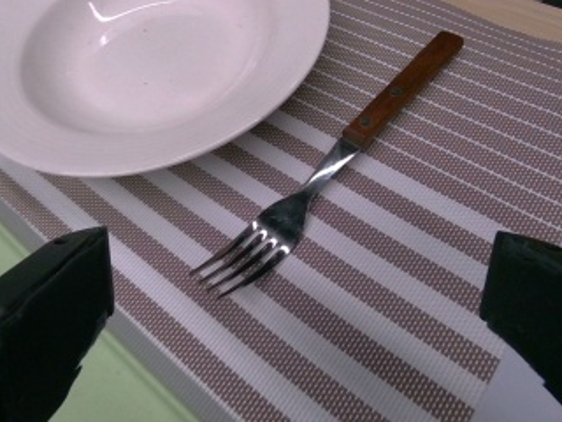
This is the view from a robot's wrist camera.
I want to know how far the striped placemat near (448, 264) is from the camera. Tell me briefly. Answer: Estimated at 0.177 m.
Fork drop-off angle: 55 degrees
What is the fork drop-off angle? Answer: The fork drop-off angle is 55 degrees.
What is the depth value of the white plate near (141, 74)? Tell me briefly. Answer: I'd say 0.234 m.
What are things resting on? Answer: A striped placemat
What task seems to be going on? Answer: The gripper seems to be about to pick up the fork.
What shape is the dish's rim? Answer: The dish's rim is round.
